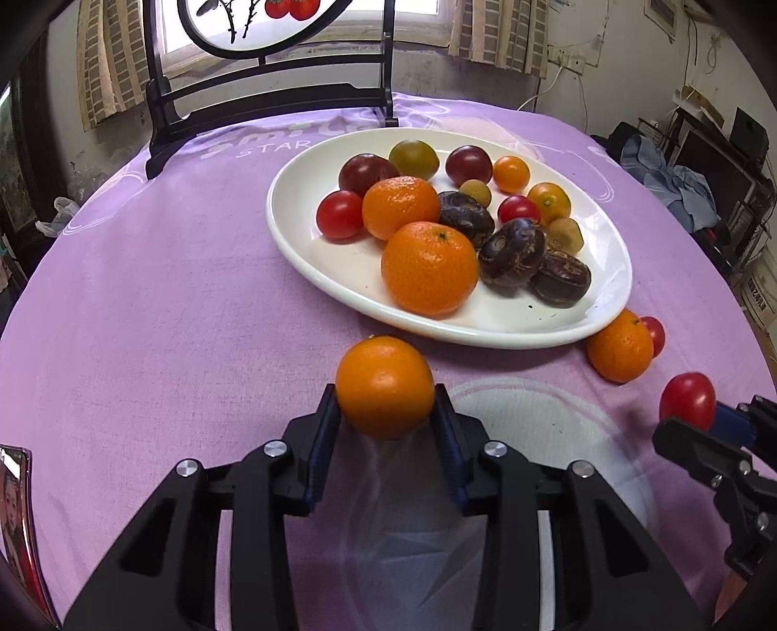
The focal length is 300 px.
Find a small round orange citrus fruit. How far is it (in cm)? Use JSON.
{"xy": [385, 387], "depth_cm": 9.7}
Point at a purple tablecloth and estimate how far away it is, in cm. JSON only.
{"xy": [146, 301], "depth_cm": 15.2}
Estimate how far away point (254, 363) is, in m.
0.134
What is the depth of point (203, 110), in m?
0.301
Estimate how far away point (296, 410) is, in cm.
12.3
